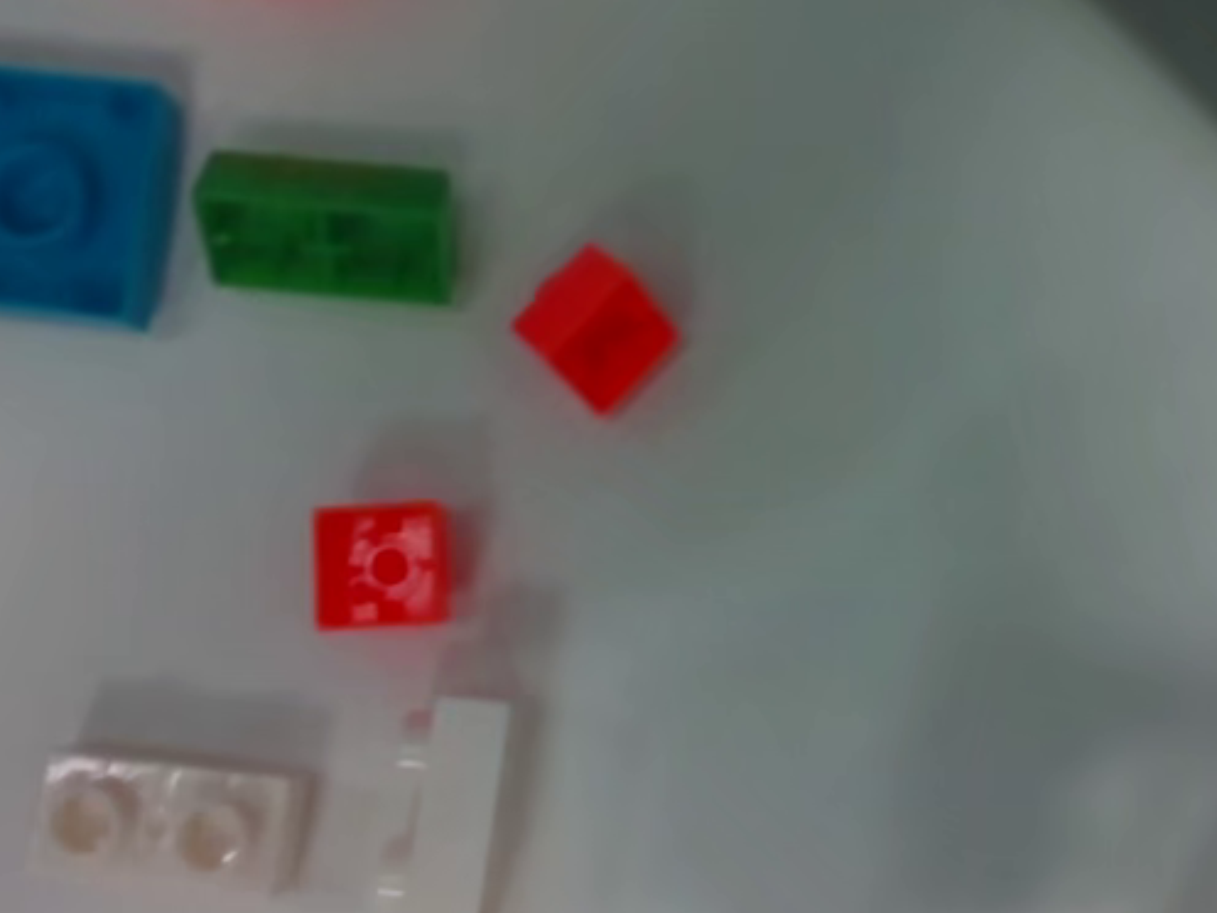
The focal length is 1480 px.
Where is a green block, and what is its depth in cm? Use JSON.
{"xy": [295, 224], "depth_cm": 19.5}
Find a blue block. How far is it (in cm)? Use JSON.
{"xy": [45, 175], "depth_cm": 19.6}
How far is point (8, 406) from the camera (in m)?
0.201
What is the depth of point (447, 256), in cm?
19.7
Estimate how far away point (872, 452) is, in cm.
20.2
